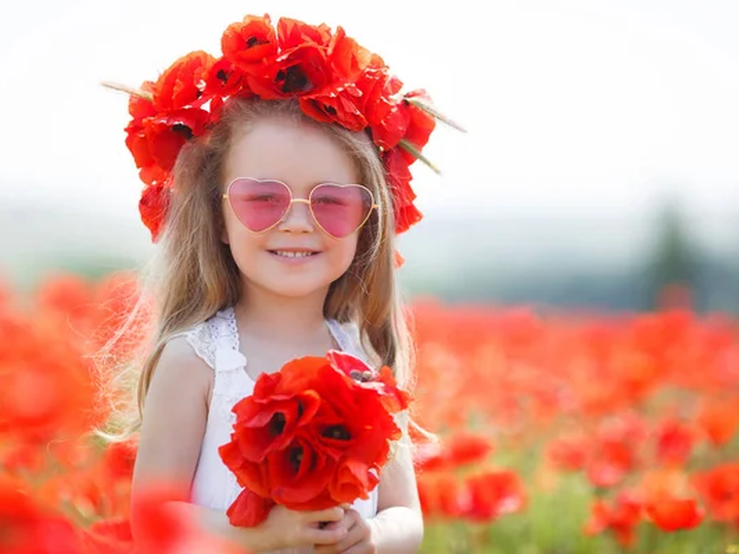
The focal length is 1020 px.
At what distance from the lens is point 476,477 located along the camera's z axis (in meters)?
2.77

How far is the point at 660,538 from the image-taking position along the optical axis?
3.12 meters

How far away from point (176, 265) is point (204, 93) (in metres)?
0.36

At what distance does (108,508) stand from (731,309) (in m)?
7.69

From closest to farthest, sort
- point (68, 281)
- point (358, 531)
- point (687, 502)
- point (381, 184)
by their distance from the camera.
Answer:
point (358, 531), point (381, 184), point (687, 502), point (68, 281)

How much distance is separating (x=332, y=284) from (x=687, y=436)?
5.61 ft

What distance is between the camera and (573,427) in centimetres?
416

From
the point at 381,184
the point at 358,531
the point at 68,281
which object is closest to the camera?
the point at 358,531

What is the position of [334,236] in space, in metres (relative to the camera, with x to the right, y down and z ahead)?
(-0.06, -0.08, 1.89)

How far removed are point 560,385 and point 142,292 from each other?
233cm

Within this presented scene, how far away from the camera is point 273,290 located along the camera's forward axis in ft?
6.30

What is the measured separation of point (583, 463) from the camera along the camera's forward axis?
10.4 feet

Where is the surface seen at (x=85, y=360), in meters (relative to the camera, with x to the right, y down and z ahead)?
(-0.86, 0.25, 3.12)

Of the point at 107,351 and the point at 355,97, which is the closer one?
the point at 355,97

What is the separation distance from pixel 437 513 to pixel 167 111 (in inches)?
55.4

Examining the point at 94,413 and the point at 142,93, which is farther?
the point at 94,413

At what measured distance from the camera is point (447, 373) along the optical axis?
410cm

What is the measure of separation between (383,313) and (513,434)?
1.75 m

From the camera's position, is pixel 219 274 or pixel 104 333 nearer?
pixel 219 274

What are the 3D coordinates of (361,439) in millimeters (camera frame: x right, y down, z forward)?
(-11, 223, 1401)

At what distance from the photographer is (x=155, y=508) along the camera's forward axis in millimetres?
770

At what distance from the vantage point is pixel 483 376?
4.18 meters

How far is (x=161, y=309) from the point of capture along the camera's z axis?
6.98ft
